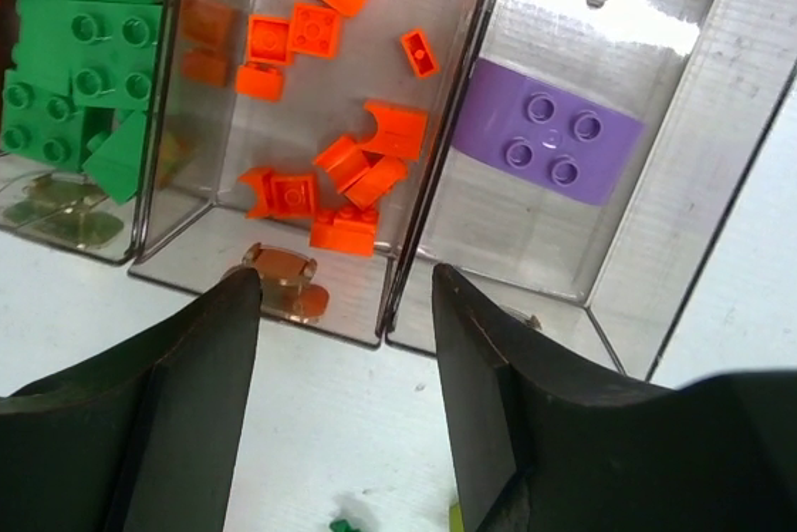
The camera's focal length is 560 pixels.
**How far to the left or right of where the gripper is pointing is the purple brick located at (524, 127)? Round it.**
6 cm right to line up with the purple brick located at (524, 127).

